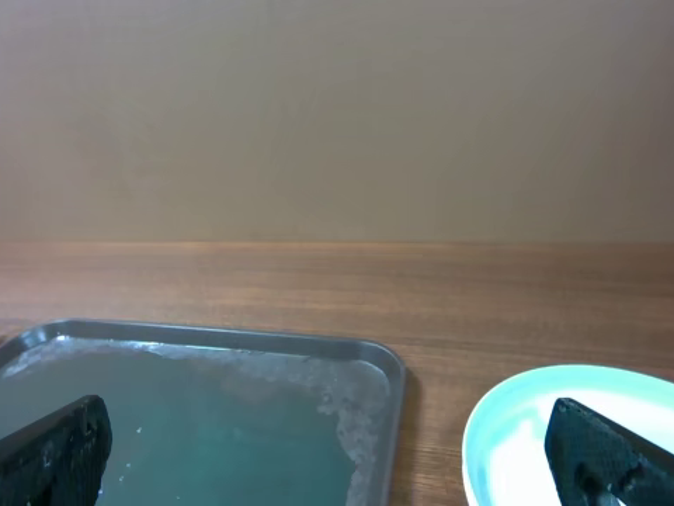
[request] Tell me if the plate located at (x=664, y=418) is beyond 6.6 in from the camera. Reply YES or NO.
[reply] YES
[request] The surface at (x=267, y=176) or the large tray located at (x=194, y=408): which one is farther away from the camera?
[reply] the surface at (x=267, y=176)
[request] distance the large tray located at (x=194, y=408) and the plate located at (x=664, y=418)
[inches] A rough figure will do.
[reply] roughly 13 in
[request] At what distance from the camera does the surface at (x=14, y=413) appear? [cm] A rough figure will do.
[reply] roughly 38 cm
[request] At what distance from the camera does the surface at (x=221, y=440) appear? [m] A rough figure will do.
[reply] roughly 0.33 m
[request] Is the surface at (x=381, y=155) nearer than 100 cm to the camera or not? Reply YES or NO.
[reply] YES
